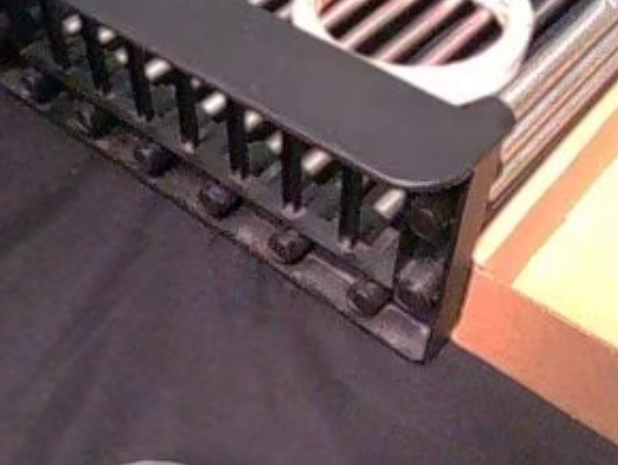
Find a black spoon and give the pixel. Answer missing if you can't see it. missing
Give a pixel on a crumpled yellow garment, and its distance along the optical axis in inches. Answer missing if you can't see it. missing
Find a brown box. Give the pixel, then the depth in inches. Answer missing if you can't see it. [593, 387], 9.0 in
